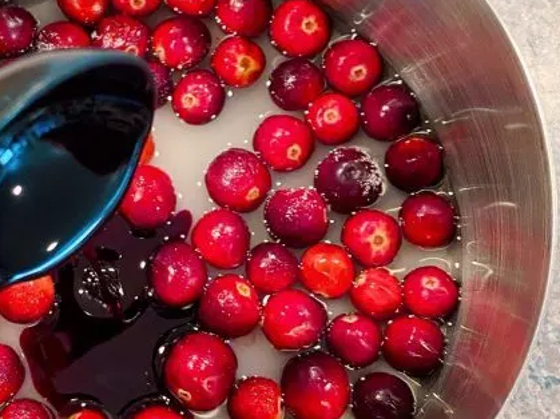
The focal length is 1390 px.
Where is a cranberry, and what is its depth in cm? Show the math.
Pixel: (201, 371)
Edge pixels: (199, 411), (202, 331)
Size in the image = sqrt((202 - 199)**2 + (411 - 331)**2) = 80 px
Real size ~ 1.9 cm
Depth = focal length * real size / size in the image = 1390 * 1.9 / 80 = 33.0 cm
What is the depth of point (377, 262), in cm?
34.3
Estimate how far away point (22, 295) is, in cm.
33.3
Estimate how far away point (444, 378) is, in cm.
33.9
